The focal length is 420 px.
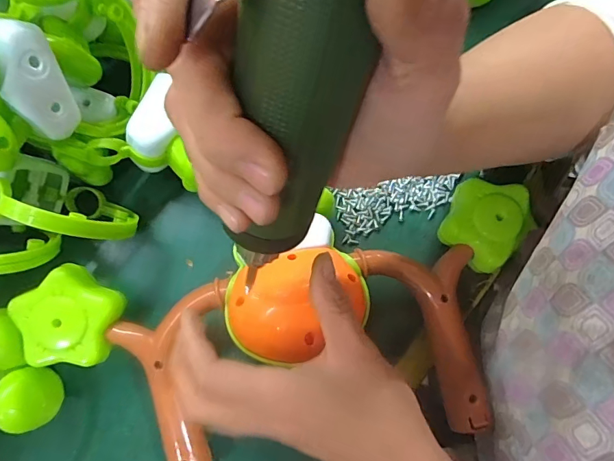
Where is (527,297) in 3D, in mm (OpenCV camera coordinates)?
(124, 38, 238)

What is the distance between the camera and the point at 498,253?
0.303 metres

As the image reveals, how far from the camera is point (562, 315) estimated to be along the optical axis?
20.8 cm

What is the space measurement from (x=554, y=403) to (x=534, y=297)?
0.184ft

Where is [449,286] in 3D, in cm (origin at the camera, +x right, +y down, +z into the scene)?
(10.2, 4.1, 30.3)

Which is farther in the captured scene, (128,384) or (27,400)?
(128,384)

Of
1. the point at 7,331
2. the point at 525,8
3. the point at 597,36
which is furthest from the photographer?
the point at 525,8

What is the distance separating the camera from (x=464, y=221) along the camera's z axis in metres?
0.313

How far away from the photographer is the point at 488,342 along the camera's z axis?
12.37 inches

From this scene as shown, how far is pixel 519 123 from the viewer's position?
0.734ft

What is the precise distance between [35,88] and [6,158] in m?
0.044

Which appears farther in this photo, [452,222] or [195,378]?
[452,222]

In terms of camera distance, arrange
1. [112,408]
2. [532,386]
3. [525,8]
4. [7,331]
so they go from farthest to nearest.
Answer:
[525,8]
[112,408]
[7,331]
[532,386]

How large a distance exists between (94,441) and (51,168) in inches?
8.00

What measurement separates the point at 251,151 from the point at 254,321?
15.7 centimetres

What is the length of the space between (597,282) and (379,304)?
16.8 centimetres

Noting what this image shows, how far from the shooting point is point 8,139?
0.231m

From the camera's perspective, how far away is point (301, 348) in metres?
0.253

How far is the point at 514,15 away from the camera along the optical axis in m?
0.395

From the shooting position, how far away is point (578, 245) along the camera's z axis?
21.5 centimetres

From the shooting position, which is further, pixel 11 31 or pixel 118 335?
pixel 118 335

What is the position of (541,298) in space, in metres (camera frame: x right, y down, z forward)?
(0.125, 0.037, 0.226)

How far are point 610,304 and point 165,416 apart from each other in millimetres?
266
